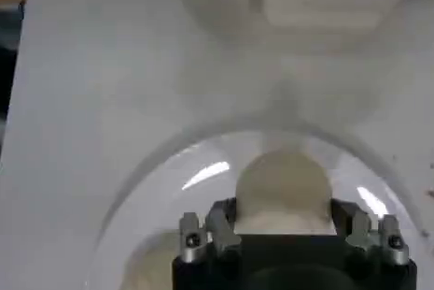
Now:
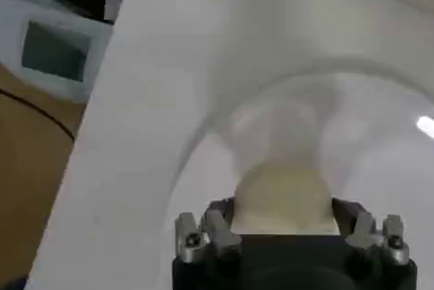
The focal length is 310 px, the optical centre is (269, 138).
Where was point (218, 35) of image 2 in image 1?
[107, 127]
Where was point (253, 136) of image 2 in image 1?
[158, 215]
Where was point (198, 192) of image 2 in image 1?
[116, 286]
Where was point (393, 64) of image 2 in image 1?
[277, 107]
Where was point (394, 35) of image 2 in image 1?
[271, 80]
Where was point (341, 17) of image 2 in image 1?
[218, 78]
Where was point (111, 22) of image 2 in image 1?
hidden
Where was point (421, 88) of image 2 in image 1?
[309, 121]
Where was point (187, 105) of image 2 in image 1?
[90, 202]
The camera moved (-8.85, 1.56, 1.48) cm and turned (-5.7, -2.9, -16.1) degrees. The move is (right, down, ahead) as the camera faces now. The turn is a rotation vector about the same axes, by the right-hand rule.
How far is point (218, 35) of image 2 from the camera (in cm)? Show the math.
Same point in image 1: (107, 127)
Lens distortion: small
Without the rotation = (107, 127) rotated by (5.7, 2.9, 16.1) degrees = (137, 55)
Disparity in x = 137 - 218 = -81 px
Pixels from centre = 137 - 269 = -132 px
Depth = (focal length * move right - pixels from centre * move ahead) / disparity = (310 * (-8.85) - (-132) * 1.48) / (-81) = (-2743.5 - (-195.36)) / (-81) = -2548.14 / (-81) = 31.5 cm
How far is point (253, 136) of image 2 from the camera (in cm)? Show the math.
Same point in image 1: (158, 215)
Lens distortion: small
Without the rotation = (158, 215) rotated by (5.7, 2.9, 16.1) degrees = (165, 152)
Disparity in x = 165 - 253 = -88 px
Pixels from centre = 165 - 269 = -104 px
Depth = (focal length * move right - pixels from centre * move ahead) / disparity = (310 * (-8.85) - (-104) * 1.48) / (-88) = (-2743.5 - (-153.92)) / (-88) = -2589.58 / (-88) = 29.4 cm
